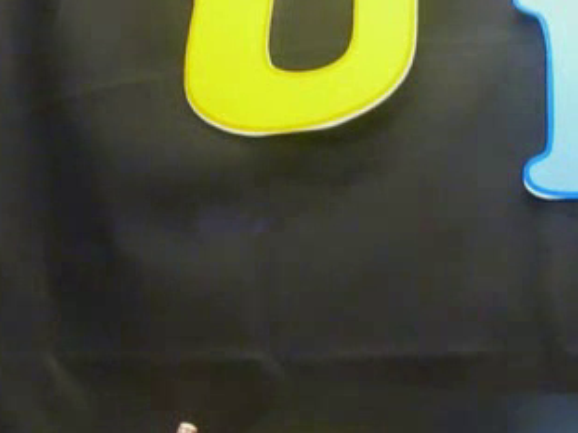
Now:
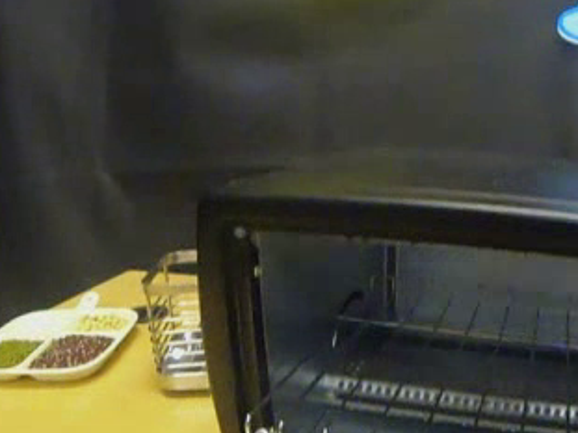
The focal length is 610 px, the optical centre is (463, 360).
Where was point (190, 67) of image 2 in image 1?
[130, 239]
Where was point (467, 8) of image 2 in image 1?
[423, 161]
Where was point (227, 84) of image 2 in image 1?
[170, 260]
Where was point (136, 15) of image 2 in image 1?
[71, 176]
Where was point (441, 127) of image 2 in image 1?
[404, 305]
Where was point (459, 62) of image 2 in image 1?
[418, 228]
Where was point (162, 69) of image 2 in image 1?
[101, 240]
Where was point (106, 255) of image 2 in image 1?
out of view
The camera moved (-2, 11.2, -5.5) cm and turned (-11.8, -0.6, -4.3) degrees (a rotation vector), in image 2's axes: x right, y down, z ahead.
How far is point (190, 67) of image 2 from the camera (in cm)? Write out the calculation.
In image 1: (130, 239)
Lens distortion: too large to triangulate
Depth by eye ≈ 64.1 cm
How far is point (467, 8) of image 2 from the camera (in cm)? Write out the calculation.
In image 1: (423, 161)
Lens distortion: too large to triangulate
Depth by eye ≈ 59.5 cm
